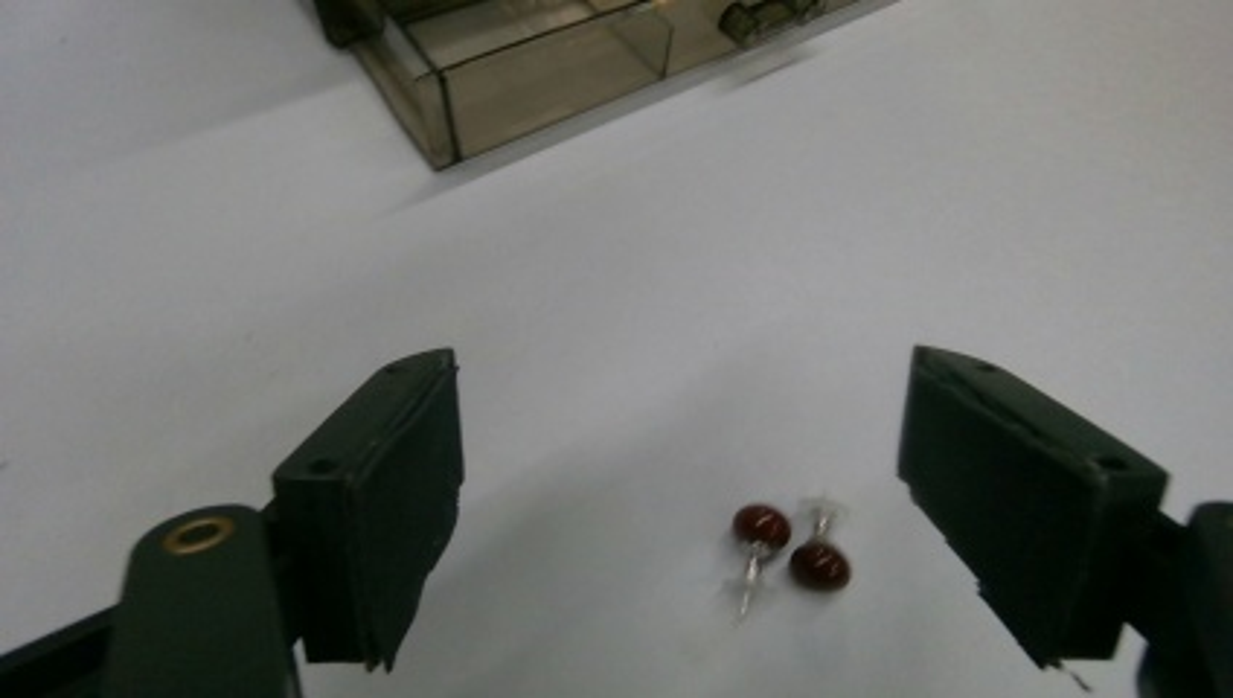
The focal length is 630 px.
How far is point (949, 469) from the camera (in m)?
0.084
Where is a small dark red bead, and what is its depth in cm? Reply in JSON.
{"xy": [818, 565], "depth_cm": 12.5}
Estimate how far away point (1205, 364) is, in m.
0.161
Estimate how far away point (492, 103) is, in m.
0.166
